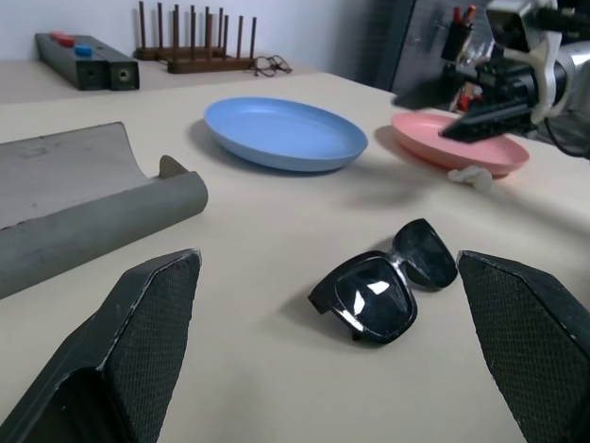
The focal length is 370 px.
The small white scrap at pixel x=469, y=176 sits 42.1 centimetres from the camera.
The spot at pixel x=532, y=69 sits 30.5 centimetres from the camera.
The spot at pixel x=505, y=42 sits 30.8 centimetres from the camera.
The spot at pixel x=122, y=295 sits 7.0 centimetres from the camera.
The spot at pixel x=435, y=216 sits 34.5 centimetres from the camera.
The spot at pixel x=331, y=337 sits 20.4 centimetres from the camera.
